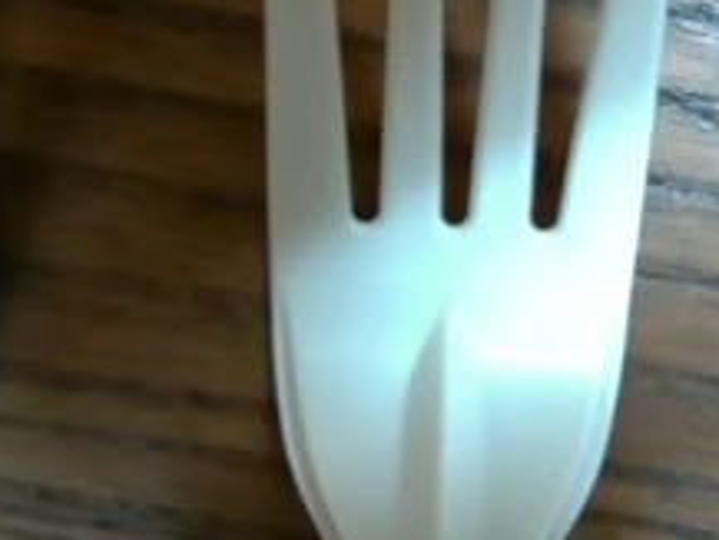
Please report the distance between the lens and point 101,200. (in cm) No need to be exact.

8 centimetres

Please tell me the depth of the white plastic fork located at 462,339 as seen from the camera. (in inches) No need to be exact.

3 inches

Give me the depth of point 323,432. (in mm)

83 millimetres

